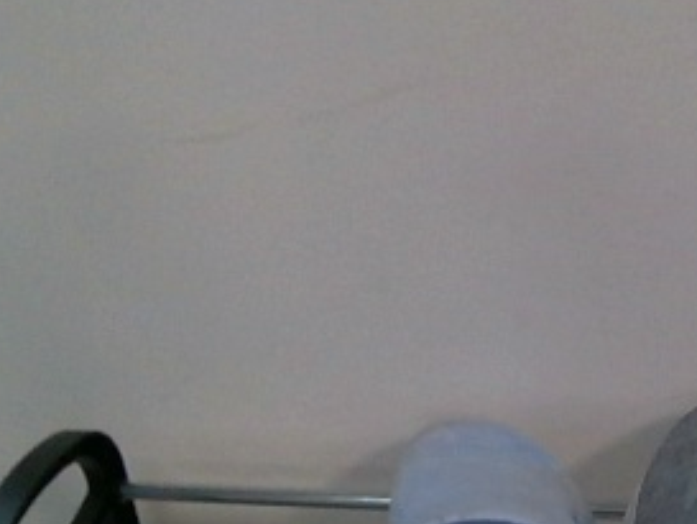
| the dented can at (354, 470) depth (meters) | No dented can in view. |
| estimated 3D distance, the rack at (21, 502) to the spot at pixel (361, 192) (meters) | 0.203 |
